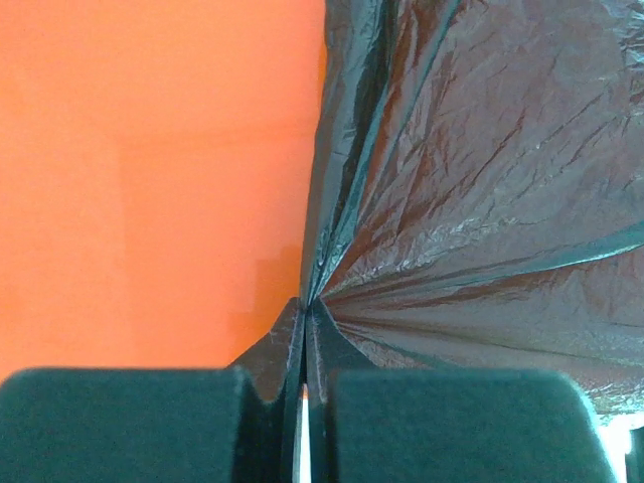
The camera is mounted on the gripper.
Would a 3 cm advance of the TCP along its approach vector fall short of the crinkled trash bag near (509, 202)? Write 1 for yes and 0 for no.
1

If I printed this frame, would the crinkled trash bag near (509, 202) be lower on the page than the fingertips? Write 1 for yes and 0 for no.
0

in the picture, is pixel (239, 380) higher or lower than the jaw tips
Lower

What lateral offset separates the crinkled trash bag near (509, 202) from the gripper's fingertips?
Right 8.2 cm

